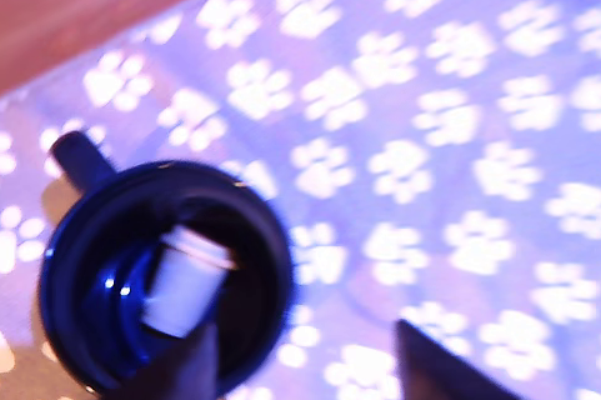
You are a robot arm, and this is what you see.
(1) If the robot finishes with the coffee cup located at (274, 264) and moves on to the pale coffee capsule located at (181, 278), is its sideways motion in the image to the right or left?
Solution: left
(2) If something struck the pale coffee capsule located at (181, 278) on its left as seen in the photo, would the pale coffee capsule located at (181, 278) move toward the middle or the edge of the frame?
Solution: the middle
